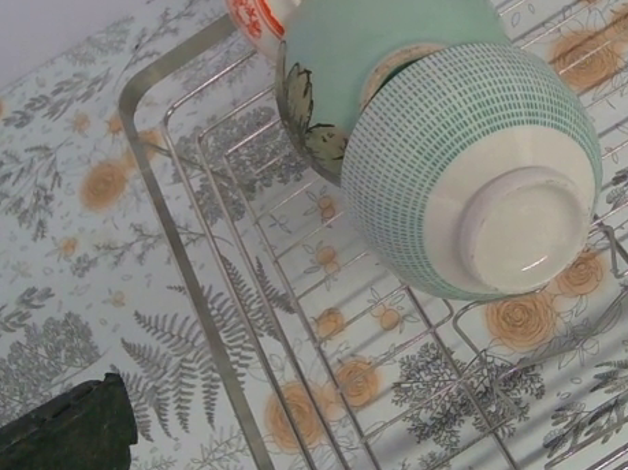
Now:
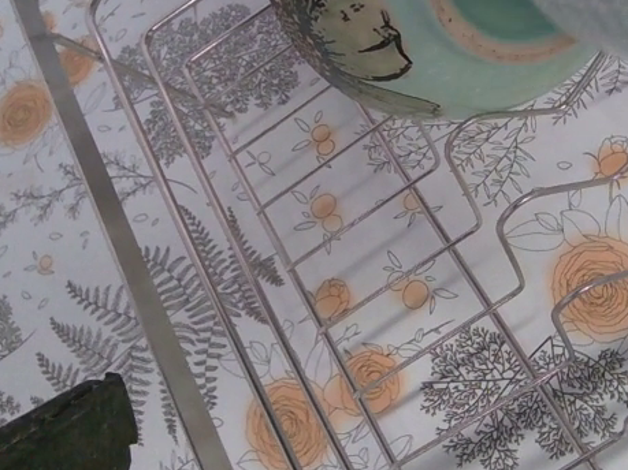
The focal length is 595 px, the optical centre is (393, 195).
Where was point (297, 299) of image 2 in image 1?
[302, 324]
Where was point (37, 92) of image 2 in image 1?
[114, 169]
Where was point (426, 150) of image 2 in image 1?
hidden
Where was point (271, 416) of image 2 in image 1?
[285, 408]
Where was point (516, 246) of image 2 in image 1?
hidden
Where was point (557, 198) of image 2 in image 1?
hidden
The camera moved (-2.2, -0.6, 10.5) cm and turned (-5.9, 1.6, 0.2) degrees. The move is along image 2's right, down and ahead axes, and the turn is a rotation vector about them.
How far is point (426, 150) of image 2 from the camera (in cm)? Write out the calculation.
Match in image 1: hidden, so can't triangulate
Estimated depth ≈ 27.7 cm
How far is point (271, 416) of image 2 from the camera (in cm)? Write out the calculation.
Match in image 1: (285, 408)
Lens distortion: small
Corrected for the turn = (285, 408) rotated by (5.9, -1.6, -0.2) degrees = (272, 342)
Parallax in y = 342 − 416 = -74 px
Pixels from centre = 342 − 195 = 147 px
Depth = (focal length × move down − pixels from centre × move ahead) ÷ parallax = (595 × (-0.6) − 147 × 10.5) ÷ (-74) = (-357 − 1543.5) ÷ (-74) = -1900.5 ÷ (-74) = 25.7 cm
